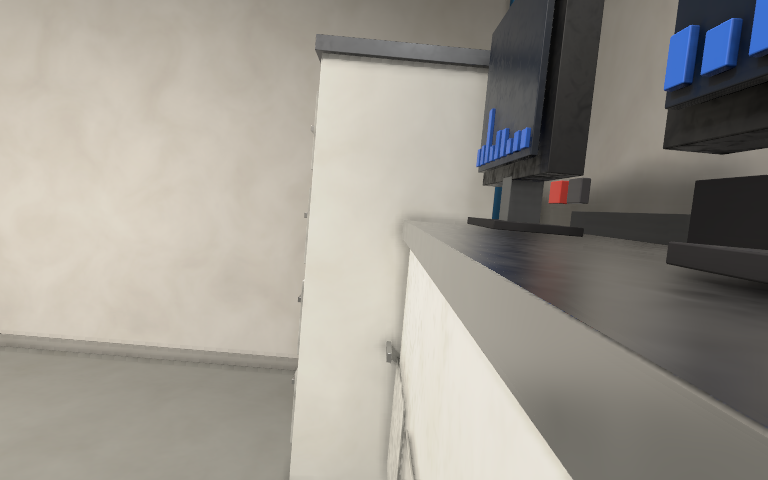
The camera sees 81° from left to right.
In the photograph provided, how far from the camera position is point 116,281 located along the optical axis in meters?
2.55

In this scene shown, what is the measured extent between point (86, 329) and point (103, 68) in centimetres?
145.5

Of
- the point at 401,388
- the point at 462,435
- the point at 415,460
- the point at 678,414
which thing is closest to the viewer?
the point at 678,414

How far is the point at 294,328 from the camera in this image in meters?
2.58

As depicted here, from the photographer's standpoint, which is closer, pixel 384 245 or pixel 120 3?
pixel 384 245

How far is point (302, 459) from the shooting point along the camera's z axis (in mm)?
1548

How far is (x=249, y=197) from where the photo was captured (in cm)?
252.3

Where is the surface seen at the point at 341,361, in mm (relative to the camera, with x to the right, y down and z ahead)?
(-143, 409, 1524)

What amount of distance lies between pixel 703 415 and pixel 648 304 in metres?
0.14

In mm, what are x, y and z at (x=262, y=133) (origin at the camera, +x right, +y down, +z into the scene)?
(-671, -588, 2497)

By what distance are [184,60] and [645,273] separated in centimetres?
265.0

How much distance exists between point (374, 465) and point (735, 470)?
1.63 meters

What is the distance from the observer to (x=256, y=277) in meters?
2.56

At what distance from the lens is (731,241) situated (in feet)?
2.49

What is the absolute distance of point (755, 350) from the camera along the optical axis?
157 mm

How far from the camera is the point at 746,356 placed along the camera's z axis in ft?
0.48

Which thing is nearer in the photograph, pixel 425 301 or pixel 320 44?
pixel 425 301

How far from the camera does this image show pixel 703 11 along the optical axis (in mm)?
426

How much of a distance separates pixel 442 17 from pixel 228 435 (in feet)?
7.55

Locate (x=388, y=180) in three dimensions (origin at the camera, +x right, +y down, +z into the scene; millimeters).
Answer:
(15, -195, 1480)

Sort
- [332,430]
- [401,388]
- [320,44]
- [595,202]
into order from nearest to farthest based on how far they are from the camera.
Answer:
[401,388]
[320,44]
[332,430]
[595,202]

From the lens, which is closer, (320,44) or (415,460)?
(415,460)

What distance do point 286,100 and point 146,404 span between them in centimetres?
166.0
